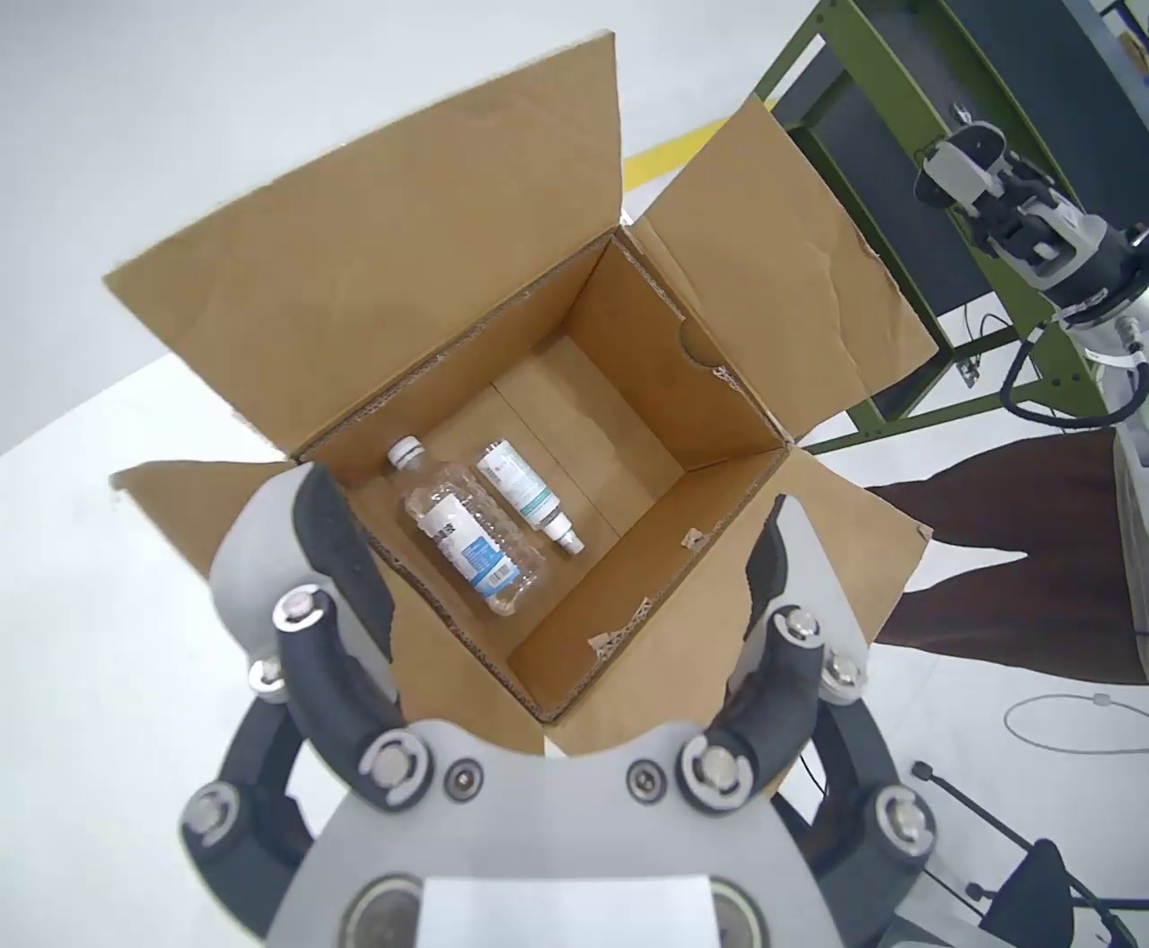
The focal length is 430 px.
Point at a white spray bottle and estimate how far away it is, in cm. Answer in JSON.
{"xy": [526, 495], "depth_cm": 41.9}
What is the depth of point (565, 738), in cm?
26.6
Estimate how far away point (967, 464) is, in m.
0.755
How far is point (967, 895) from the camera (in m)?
1.253
